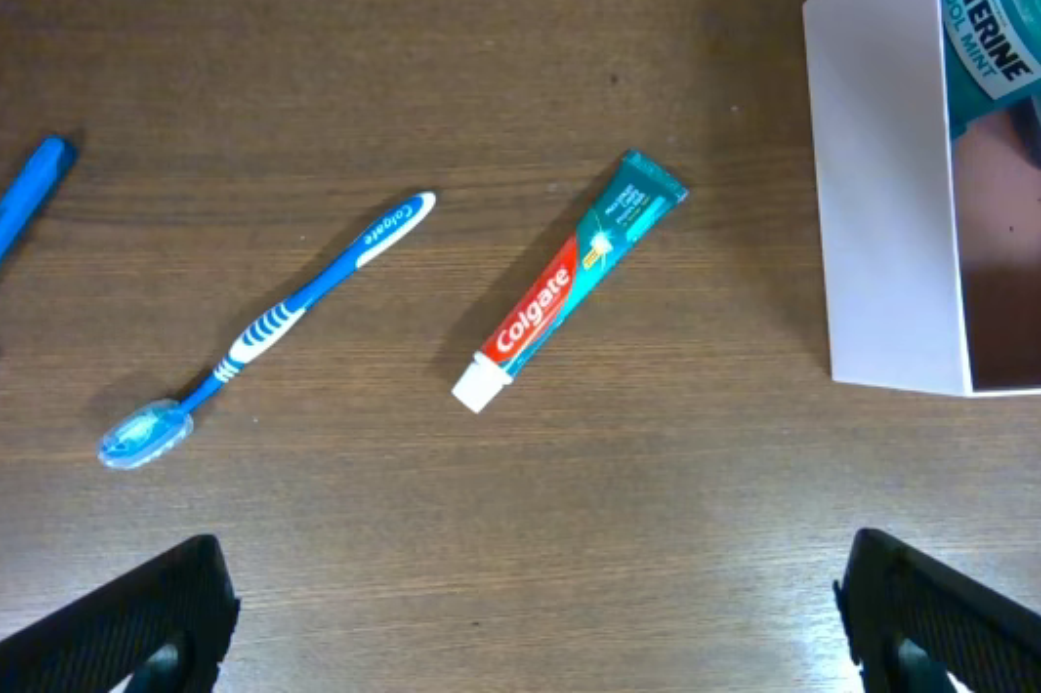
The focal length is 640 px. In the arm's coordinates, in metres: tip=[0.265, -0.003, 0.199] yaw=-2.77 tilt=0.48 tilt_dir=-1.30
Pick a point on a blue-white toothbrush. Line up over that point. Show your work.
Blue-white toothbrush: pixel (157, 428)
Going straight down, the gripper lands at: (515, 422)
Gap right in the picture ~ -0.160 m
Gap up in the picture ~ -0.002 m
Picture right, in the arm's axes = (cos(yaw), sin(yaw)) = (cos(-2.77), sin(-2.77)) = (-0.932, -0.363)
Picture up, in the arm's axes = (-sin(yaw), cos(yaw)) = (0.363, -0.932)
Move = gap right * picture right + gap up * picture up = -0.160 * (-0.932, -0.363) + (-0.002) * (0.363, -0.932) = (0.148, 0.060) m
Target = tip + move = (0.265, -0.003) + (0.148, 0.060) = (0.413, 0.057) m
Length of the move = sqrt(0.148**2 + 0.060**2) = 0.160 m
Lined up already (within 0.02 m)? 0.160 >= 0.02, so no
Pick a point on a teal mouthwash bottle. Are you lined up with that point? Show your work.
Teal mouthwash bottle: pixel (1034, 40)
Going straight down, the gripper lands at: (515, 422)
Gap right in the picture ~ 0.172 m
Gap up in the picture ~ 0.142 m
Picture right, in the arm's axes = (cos(yaw), sin(yaw)) = (cos(-2.77), sin(-2.77)) = (-0.932, -0.363)
Picture up, in the arm's axes = (-sin(yaw), cos(yaw)) = (0.363, -0.932)
Move = gap right * picture right + gap up * picture up = 0.172 * (-0.932, -0.363) + 0.142 * (0.363, -0.932) = (-0.109, -0.195) m
Target = tip + move = (0.265, -0.003) + (-0.109, -0.195) = (0.156, -0.198) m
Length of the move = sqrt((-0.109)**2 + (-0.195)**2) = 0.223 m
Lined up (within 0.02 m)? 0.223 >= 0.02, so no
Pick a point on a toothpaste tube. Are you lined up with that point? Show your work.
Toothpaste tube: pixel (643, 194)
Going straight down, the gripper lands at: (515, 422)
Gap right in the picture ~ 0.059 m
Gap up in the picture ~ 0.109 m
Picture right, in the arm's axes = (cos(yaw), sin(yaw)) = (cos(-2.77), sin(-2.77)) = (-0.932, -0.363)
Picture up, in the arm's axes = (-sin(yaw), cos(yaw)) = (0.363, -0.932)
Move = gap right * picture right + gap up * picture up = 0.059 * (-0.932, -0.363) + 0.109 * (0.363, -0.932) = (-0.015, -0.123) m
Target = tip + move = (0.265, -0.003) + (-0.015, -0.123) = (0.250, -0.126) m
Length of the move = sqrt((-0.015)**2 + (-0.123)**2) = 0.124 m
Lined up (within 0.02 m)? 0.124 >= 0.02, so no
